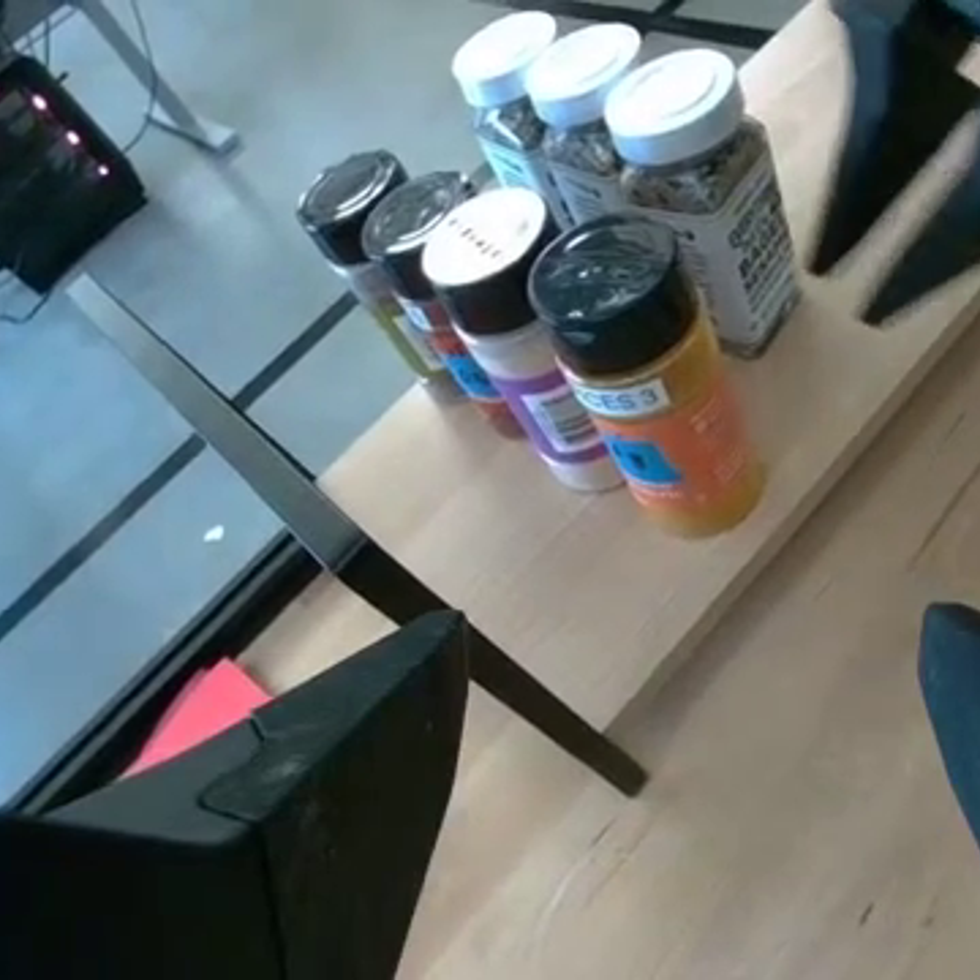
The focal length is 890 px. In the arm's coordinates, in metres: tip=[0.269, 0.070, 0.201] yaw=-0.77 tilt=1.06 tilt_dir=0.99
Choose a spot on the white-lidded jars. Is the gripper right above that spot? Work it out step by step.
White-lidded jars: pixel (679, 151)
Where the gripper would land: (865, 969)
Gap right in the image ≈ -0.004 m
Gap up in the image ≈ 0.211 m
Image right, in the arm's axes = (cos(yaw), sin(yaw)) = (cos(-0.77), sin(-0.77)) = (0.718, -0.696)
Image up, in the arm's axes = (-sin(yaw), cos(yaw)) = (0.696, 0.718)
Move = gap right × image right + gap up × image up = -0.004 × (0.718, -0.696) + 0.211 × (0.696, 0.718) = (0.144, 0.154) m
Goal = tip + move = (0.269, 0.070) + (0.144, 0.154) = (0.413, 0.224) m
Length of the move = √(0.144² + 0.154²) = 0.211 m
Lined up (within 0.02 m)? 0.211 ≥ 0.02, so no
